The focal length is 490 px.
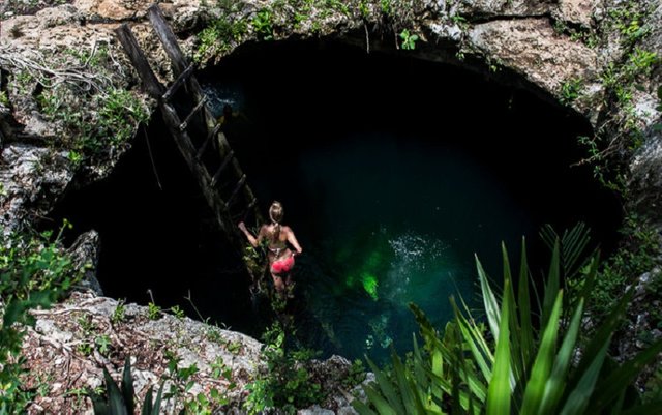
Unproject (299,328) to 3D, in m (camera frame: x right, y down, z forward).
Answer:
(-0.39, 1.49, 6.09)

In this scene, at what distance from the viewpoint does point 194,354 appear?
3.30 m

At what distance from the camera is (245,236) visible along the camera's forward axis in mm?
5660

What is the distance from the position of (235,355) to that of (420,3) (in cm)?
415

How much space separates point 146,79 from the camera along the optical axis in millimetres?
4598

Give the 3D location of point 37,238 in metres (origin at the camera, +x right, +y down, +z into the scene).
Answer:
(-2.22, 0.24, 3.74)

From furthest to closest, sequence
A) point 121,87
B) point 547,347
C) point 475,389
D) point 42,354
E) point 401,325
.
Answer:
point 401,325
point 121,87
point 42,354
point 475,389
point 547,347

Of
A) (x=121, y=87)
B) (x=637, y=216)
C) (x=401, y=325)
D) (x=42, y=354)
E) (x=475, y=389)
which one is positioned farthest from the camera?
(x=401, y=325)

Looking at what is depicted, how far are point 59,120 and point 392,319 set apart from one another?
423 cm

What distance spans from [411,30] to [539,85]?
1508mm

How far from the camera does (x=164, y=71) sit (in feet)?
16.7

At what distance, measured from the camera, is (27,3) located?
545 centimetres

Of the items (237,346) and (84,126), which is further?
(84,126)

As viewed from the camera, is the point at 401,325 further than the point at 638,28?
Yes

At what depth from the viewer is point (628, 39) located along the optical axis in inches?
191

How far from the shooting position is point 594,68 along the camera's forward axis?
4.96 metres

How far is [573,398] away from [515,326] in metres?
0.47

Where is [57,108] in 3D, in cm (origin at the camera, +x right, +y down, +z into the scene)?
(-237, -86, 429)

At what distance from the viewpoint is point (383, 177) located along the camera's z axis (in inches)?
286

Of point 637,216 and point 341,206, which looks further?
point 341,206

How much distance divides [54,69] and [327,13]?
2.80 metres

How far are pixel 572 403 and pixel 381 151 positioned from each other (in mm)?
5906

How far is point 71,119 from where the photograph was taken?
4277 millimetres
